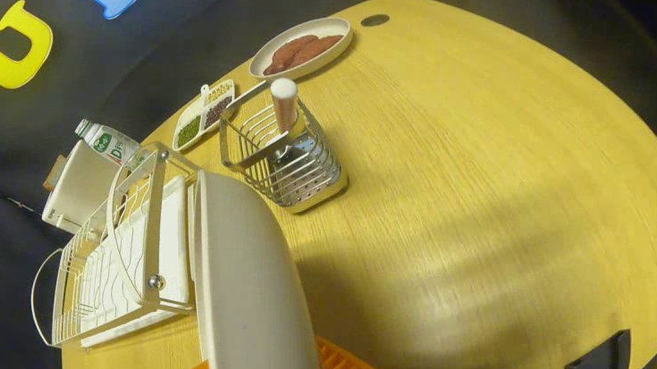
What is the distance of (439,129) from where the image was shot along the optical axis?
27.5cm

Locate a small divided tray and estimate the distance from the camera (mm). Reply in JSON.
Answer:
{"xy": [204, 117], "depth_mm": 494}

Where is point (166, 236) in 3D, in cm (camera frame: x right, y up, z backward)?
(-22.3, -7.7, -35.5)

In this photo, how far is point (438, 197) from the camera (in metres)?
0.238

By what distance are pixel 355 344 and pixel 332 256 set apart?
0.090 meters

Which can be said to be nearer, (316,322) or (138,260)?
(316,322)

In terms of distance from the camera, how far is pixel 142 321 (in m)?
0.293

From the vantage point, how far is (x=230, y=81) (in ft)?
1.734

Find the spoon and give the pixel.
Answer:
(284, 107)

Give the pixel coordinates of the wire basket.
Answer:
(286,156)

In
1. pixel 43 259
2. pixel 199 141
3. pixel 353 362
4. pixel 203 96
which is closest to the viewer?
pixel 353 362

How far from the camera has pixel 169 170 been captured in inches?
19.58

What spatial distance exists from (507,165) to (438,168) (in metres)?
0.065

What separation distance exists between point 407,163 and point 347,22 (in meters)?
0.344

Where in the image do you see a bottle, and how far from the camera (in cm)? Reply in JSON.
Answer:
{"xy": [106, 141], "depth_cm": 42.4}

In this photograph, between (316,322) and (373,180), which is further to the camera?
(373,180)

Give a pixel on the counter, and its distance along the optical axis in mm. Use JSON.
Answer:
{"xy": [492, 188], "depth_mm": 219}

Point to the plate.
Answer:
(254, 322)

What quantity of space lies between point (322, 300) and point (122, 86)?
77.5 cm

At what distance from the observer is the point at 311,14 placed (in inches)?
25.50

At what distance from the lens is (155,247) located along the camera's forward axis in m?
0.237

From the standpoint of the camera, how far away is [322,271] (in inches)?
9.74

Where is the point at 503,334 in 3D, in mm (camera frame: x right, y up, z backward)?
(130, -111, -152)
